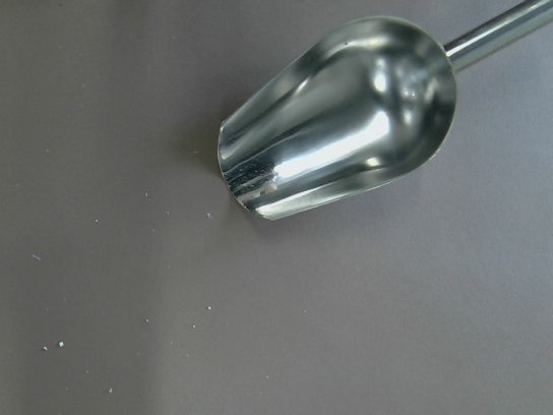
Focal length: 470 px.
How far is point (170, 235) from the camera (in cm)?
32.1
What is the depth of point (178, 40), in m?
0.318
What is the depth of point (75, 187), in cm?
31.7
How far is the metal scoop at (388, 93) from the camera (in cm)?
28.5
